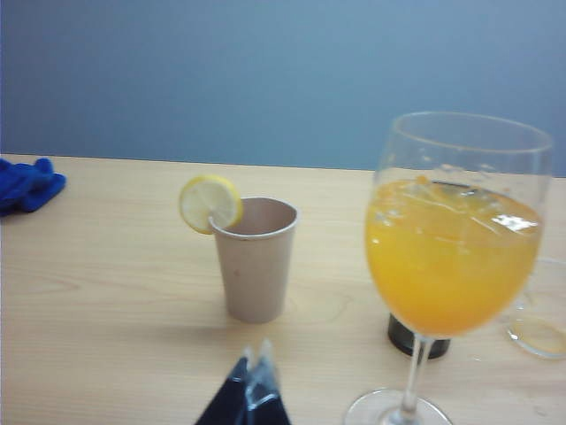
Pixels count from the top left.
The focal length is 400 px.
The distance between the lens and the goblet at (453, 257) is 16.1 cm.
The lemon slice at (210, 202) has a depth from the camera of 33.1 cm.
In this image, the depth of the blue cloth at (26, 183) is roughly 51.3 cm.
From the lens, the spot at pixel (291, 194) is about 61.2 cm away.
The depth of the spot at pixel (352, 196) exceeds that of the paper cup at (257, 258) by 29.9 cm.
